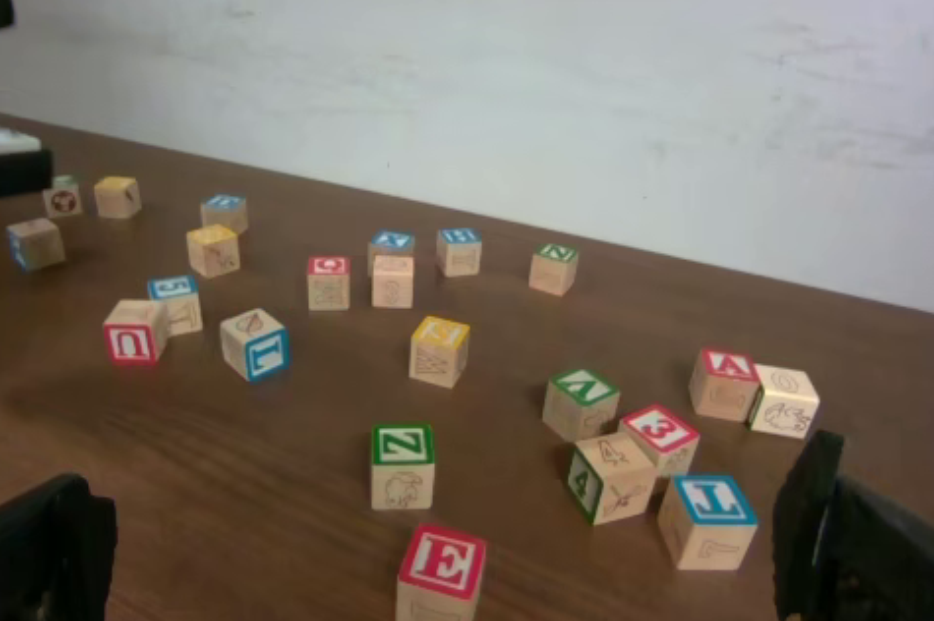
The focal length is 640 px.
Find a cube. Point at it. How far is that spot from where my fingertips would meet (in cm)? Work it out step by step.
Where the fingertips would meet: pixel (411, 515), depth: about 9.5 cm
Cube: pixel (708, 525), depth: about 28.3 cm
Ahead = object depth - fingertip depth = 28.3 - 9.5 = 18.8 cm
Right of the fingertips: about 13.2 cm
Down from the fingertips: about 7.5 cm
Distance = sqrt(ahead^2 + right^2 + down^2) = sqrt(18.8^2 + 13.2^2 + 7.5^2) = 24.2 cm
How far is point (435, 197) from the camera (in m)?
0.685
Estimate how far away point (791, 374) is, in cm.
38.5
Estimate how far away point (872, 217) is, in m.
0.521
